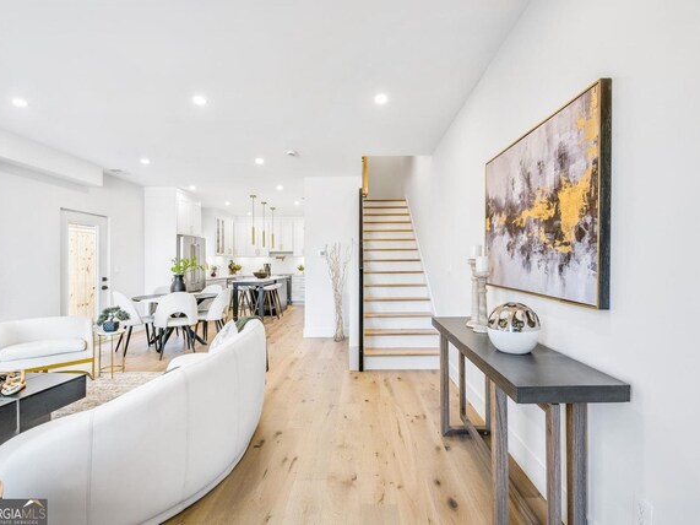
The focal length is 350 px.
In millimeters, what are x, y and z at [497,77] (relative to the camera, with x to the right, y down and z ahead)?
(1075, -1344, 2489)

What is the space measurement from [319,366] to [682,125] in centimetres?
393

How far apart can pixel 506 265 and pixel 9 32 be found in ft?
11.6

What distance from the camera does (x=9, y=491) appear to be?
1.27m

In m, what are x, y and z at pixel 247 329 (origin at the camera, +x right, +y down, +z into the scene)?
(-0.73, 0.48, 2.50)

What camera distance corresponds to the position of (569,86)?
1.62 metres

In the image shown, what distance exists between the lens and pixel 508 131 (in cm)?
232

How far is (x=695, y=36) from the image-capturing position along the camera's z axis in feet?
3.29

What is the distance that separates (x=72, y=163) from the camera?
4954mm

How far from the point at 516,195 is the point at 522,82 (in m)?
0.71

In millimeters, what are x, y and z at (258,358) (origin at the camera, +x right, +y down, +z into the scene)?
(-632, 665, 2422)

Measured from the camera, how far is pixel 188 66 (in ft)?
8.80

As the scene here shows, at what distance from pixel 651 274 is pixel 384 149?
384 cm

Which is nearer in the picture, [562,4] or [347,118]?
[562,4]

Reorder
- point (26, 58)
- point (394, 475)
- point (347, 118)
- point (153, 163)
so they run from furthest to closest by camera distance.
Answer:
point (153, 163)
point (347, 118)
point (26, 58)
point (394, 475)

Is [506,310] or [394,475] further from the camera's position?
[394,475]

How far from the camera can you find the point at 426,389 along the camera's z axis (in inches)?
136

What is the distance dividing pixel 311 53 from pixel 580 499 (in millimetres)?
2954

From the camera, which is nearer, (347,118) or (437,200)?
(347,118)

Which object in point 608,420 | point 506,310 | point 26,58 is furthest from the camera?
point 26,58

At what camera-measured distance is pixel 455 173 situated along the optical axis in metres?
3.60

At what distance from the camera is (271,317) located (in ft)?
25.9

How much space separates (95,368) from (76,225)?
261 centimetres
